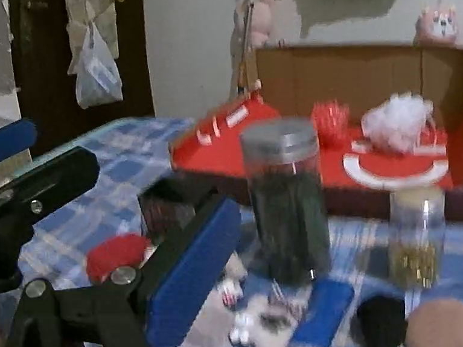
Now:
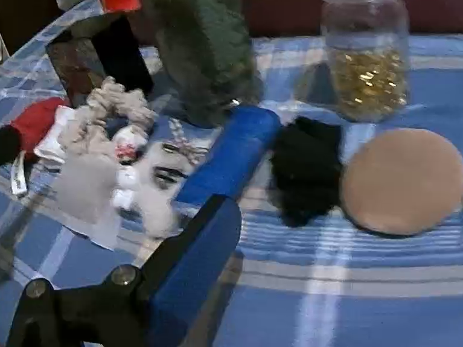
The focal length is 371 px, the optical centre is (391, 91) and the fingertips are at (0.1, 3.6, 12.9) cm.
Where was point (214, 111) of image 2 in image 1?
[297, 276]
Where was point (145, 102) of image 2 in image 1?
[239, 262]
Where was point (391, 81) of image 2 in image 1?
[431, 266]
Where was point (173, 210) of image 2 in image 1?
out of view
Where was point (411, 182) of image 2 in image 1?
[449, 331]
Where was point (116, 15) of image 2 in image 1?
[205, 183]
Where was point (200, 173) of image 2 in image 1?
[309, 326]
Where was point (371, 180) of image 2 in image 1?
[424, 331]
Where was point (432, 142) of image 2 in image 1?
[460, 307]
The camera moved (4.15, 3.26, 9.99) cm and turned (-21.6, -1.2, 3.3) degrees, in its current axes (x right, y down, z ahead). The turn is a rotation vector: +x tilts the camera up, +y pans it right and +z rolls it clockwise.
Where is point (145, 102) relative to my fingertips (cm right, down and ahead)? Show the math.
Match in image 1: (239, 262)
Lens distortion: too large to triangulate
Depth ≈ 18.8 cm
Right of the camera ≈ -14.9 cm
Down from the camera ≈ 0.7 cm
From the fingertips = (right, down, depth) - fingertips = (-14.9, 0.7, 18.8) - (0.1, 3.6, 12.9) = (-15.0, -2.9, 5.9) cm
Would the fingertips close on that exact spot? no
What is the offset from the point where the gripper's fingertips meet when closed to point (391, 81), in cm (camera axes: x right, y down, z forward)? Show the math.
Match in image 1: (431, 266)
Lens distortion: too large to triangulate
Depth ≈ 18.9 cm
Right of the camera = (x - centre x) × depth / focal length = (391 - 391) × 18.9 / 371 = 0.0 cm
Down from the camera = (y - centre y) × depth / focal length = (81 - 91) × 18.9 / 371 = -0.5 cm
From the fingertips = (right, down, depth) - fingertips = (0.0, -0.5, 18.9) - (0.1, 3.6, 12.9) = (-0.1, -4.1, 6.0) cm
Would the fingertips close on that exact spot? no
